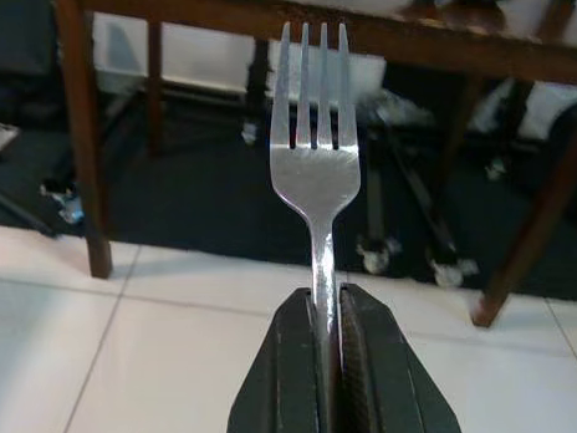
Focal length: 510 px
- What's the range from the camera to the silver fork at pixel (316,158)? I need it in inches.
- 5.1 inches
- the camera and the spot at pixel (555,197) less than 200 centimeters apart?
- yep
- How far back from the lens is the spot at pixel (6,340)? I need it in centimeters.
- 96.6 centimeters
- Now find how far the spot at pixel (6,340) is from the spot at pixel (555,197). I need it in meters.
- 1.093 meters
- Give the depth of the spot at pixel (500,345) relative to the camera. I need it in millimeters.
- 1145 millimeters
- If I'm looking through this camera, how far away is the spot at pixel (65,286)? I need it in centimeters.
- 109.9 centimeters
